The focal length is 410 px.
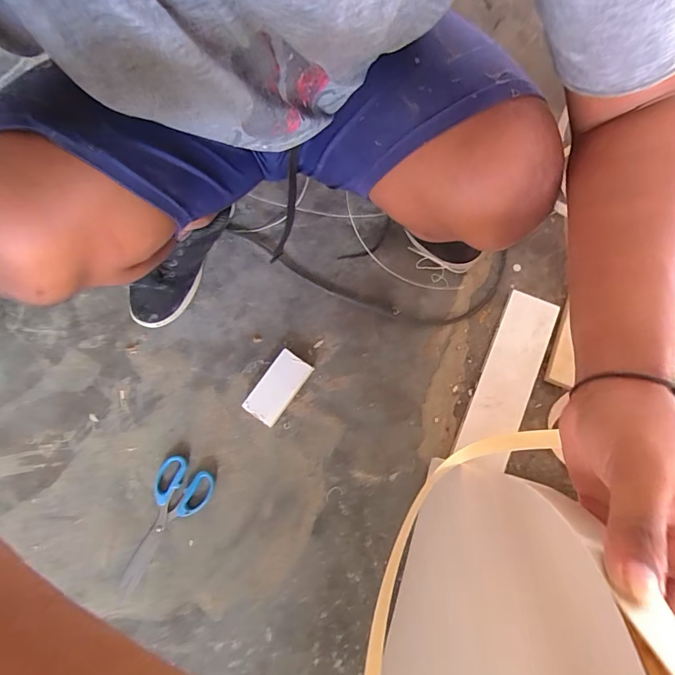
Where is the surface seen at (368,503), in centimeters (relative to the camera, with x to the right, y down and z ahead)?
(4.4, 24.1, 59.9)

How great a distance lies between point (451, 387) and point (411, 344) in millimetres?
91

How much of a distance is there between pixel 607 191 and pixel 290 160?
1.129ft

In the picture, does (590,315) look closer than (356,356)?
Yes

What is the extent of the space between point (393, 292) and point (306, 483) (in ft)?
1.08

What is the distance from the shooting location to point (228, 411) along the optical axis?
641mm

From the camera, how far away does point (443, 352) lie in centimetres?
65.4

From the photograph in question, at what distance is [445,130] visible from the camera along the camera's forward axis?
0.30 metres

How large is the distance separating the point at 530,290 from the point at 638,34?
1.539 ft

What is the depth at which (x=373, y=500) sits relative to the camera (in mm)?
600

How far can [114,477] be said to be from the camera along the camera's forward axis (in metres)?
0.63

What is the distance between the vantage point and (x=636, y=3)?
0.23 m

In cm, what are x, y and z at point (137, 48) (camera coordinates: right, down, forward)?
(-10.6, -15.3, 21.9)

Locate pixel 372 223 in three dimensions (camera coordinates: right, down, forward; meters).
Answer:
(0.060, -0.197, 0.716)

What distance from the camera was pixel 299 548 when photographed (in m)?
0.59

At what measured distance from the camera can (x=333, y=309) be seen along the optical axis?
26.50 inches

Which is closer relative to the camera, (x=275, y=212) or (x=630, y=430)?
(x=630, y=430)

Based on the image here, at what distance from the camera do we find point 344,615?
0.57 m

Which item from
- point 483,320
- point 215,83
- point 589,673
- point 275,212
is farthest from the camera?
point 275,212

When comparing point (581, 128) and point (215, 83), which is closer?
point (215, 83)

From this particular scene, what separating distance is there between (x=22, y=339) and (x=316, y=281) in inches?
19.34

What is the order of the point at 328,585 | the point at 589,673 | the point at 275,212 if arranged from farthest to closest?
1. the point at 275,212
2. the point at 328,585
3. the point at 589,673

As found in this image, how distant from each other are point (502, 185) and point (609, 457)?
191 millimetres
